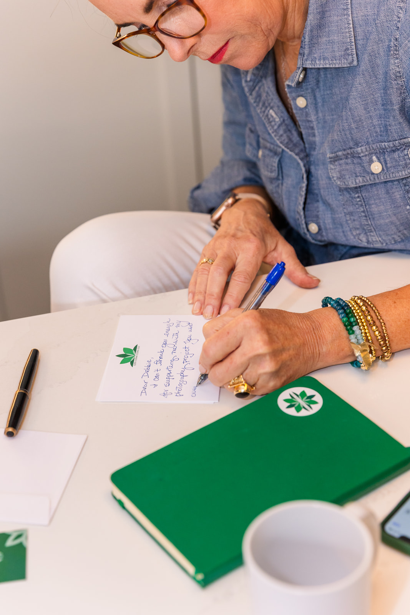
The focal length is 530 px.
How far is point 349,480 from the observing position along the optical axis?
54 centimetres

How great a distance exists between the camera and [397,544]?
477 millimetres

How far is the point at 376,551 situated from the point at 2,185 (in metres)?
1.63

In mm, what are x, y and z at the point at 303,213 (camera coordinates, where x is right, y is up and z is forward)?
(217, 207, 1156)

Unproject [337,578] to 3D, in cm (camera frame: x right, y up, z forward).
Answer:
(10, -20, 38)

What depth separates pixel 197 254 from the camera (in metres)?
1.25

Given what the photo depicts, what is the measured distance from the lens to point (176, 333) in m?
0.84

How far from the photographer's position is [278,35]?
1.01 m

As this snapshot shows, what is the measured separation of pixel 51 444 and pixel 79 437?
1.3 inches

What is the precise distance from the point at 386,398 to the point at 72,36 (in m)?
1.46

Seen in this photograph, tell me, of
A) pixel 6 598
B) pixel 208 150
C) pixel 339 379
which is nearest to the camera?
pixel 6 598

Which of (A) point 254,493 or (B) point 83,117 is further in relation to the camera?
(B) point 83,117

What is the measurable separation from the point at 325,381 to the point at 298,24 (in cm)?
70

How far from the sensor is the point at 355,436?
1.95 feet

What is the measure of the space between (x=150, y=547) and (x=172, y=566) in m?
0.03

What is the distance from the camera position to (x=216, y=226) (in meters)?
1.27

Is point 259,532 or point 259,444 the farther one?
point 259,444

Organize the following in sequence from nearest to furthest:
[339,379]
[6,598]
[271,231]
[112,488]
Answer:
[6,598] < [112,488] < [339,379] < [271,231]

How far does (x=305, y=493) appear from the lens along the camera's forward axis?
0.52 m

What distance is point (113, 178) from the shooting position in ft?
6.15

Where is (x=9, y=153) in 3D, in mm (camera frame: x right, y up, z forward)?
(-613, 482, 1651)

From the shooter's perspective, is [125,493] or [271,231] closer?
[125,493]

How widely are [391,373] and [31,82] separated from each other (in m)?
1.40
